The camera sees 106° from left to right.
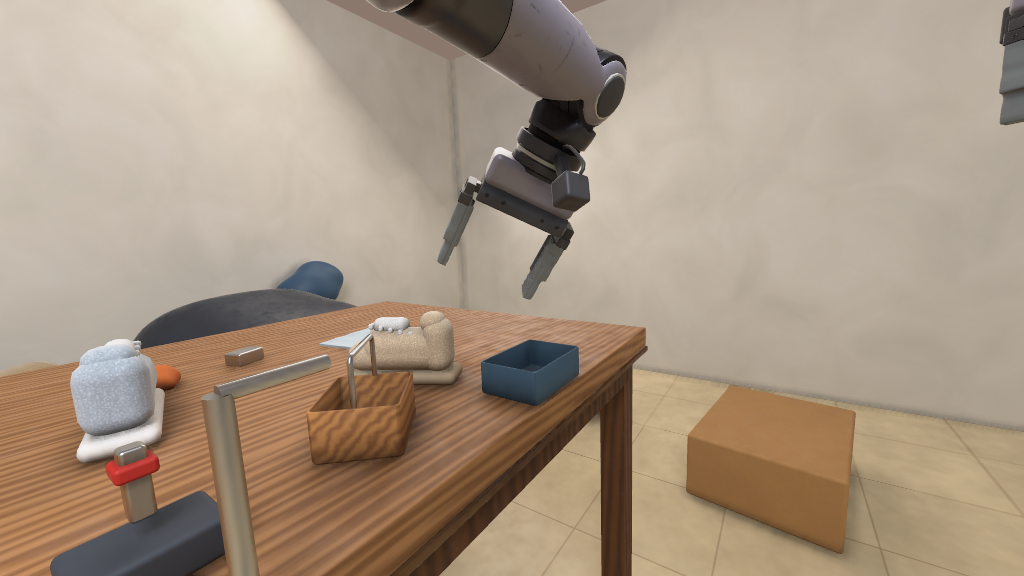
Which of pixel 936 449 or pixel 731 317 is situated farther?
pixel 731 317

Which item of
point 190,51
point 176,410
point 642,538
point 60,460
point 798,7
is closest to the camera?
point 60,460

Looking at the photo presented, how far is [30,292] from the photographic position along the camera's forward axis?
55.76 inches

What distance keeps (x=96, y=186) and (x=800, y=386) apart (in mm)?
3355

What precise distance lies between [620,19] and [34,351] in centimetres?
316.2

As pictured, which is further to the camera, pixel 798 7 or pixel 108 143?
pixel 798 7

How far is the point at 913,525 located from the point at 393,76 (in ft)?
10.872

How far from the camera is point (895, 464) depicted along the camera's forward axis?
147.1cm

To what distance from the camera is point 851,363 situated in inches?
76.67

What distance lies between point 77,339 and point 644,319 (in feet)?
8.941

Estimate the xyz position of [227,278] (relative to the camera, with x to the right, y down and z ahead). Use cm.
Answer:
(-140.0, -4.7, 192.0)

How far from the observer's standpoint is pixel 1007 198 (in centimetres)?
159.5

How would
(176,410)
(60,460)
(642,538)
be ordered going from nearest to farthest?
(60,460) → (176,410) → (642,538)

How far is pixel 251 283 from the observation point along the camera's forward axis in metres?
2.008

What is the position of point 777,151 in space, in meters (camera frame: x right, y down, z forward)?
(1.361, -0.700, 2.000)

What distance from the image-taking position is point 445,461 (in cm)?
38.0

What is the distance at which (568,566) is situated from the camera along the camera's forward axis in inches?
42.49

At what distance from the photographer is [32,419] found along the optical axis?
51.3cm

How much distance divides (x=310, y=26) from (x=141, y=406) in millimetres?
2492

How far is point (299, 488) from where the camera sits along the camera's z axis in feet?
1.140

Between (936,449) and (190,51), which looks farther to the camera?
(190,51)

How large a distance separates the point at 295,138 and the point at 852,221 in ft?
9.480

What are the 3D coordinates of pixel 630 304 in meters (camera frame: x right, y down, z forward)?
(0.772, 0.108, 2.542)
